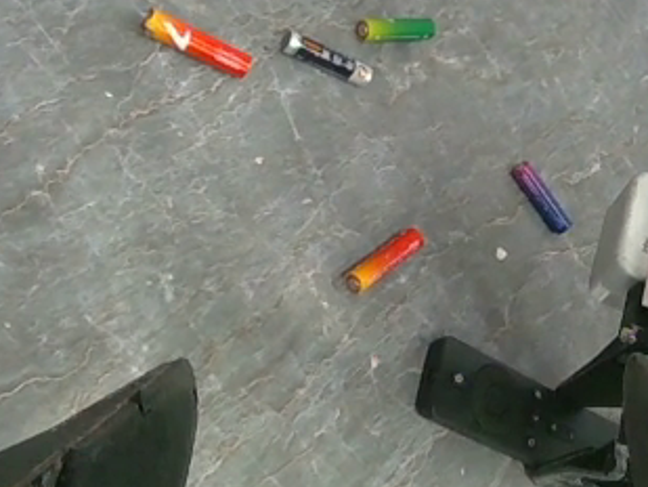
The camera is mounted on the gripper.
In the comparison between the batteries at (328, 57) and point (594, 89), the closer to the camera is the batteries at (328, 57).
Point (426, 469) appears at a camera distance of 0.350 meters.
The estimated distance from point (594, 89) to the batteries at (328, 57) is 0.198 meters.
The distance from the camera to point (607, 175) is 0.467 meters.
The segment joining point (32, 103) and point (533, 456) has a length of 0.254 meters.
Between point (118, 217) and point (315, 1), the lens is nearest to point (118, 217).
